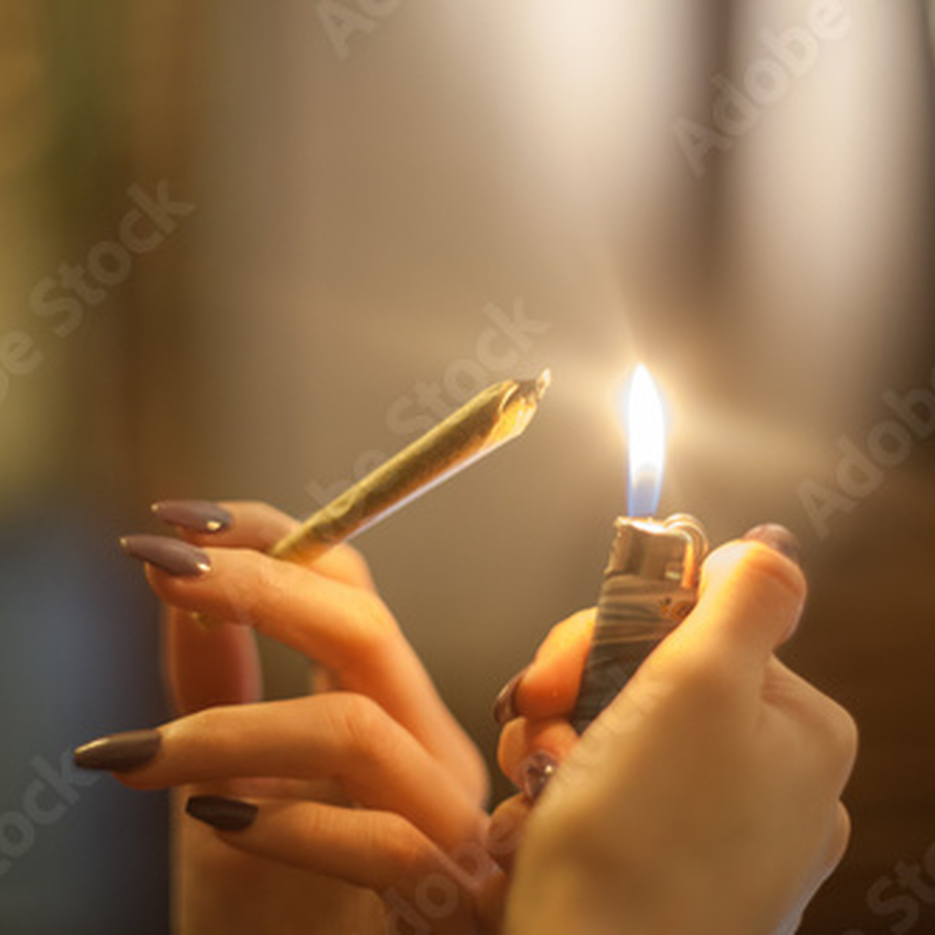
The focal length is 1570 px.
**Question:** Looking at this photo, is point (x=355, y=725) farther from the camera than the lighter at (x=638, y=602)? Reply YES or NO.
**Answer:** YES

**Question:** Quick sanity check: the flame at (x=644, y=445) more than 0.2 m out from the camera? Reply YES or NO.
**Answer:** YES

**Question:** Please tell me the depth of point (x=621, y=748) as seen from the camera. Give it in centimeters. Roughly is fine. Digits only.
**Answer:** 32

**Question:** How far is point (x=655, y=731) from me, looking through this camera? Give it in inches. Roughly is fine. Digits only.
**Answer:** 12

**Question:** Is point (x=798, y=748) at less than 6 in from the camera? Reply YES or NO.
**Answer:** NO

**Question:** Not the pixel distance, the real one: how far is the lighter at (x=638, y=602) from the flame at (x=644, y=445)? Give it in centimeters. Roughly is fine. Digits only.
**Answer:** 3

